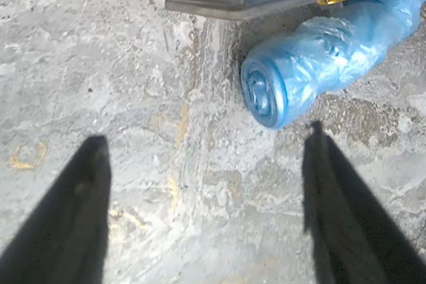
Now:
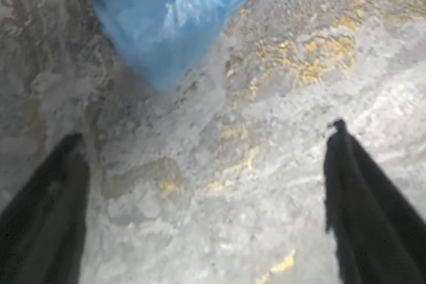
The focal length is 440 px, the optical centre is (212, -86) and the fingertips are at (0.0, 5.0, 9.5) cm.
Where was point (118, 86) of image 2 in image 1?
[228, 115]
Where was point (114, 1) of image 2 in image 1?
[282, 71]
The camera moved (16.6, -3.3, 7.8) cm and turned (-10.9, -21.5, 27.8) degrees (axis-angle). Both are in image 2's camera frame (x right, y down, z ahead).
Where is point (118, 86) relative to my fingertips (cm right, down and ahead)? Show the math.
In image 1: (228, 115)
Lens distortion: small
With the camera's turn undone = (228, 115) rotated by (10.9, 21.5, -27.8) degrees = (473, -32)
Shift in x = 473 - 118 = 355 px
Pixels from centre = 473 - 212 = 261 px
Depth = (focal length · move right - pixels from centre · move ahead) / shift = (440 · 16.6 - 261 · 7.8) / 355 = (7304 - 2035.8) / 355 = 5268.2 / 355 = 14.8 cm
Right of the camera ≈ -3.1 cm
Down from the camera ≈ 5.4 cm
From the fingertips = (right, down, depth) - fingertips = (-3.1, 5.4, 14.8) - (0.0, 5.0, 9.5) = (-3.1, 0.4, 5.3) cm
Is that point where the fingertips would close? no
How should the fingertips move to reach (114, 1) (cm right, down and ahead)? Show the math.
In image 1: (282, 71)
Lens distortion: small
With the camera's turn undone = (282, 71) rotated by (10.9, 21.5, -27.8) degrees = (515, -97)
Shift in x = 515 - 114 = 401 px
Pixels from centre = 515 - 212 = 303 px
Depth = (focal length · move right - pixels from centre · move ahead) / shift = (440 · 16.6 - 303 · 7.8) / 401 = (7304 - 2363.4) / 401 = 4940.6 / 401 = 12.3 cm
Right of the camera = (x - centre x) · depth / focal length = (114 - 212) · 12.3 / 440 = -2.7 cm
Down from the camera = (y - centre y) · depth / focal length = (1 - (-86)) · 12.3 / 440 = 2.4 cm
From the fingertips = (right, down, depth) - fingertips = (-2.7, 2.4, 12.3) - (0.0, 5.0, 9.5) = (-2.7, -2.6, 2.8) cm
Is that point where the fingertips would close? no
